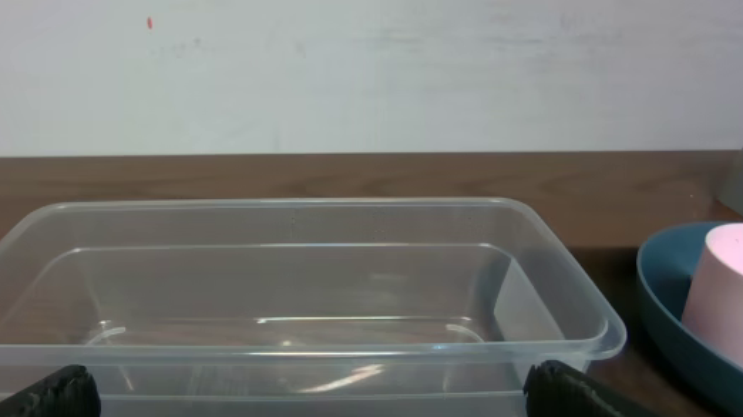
What distance is the cup from the camera at? I need it in centimetres. Tell me briefly.
25.7 cm from the camera.

How much left-right adjustment before the fingers are lined up with the cup? I need it in centimetres. Reply in plain English.
23.2 cm to the right to line up with the cup.

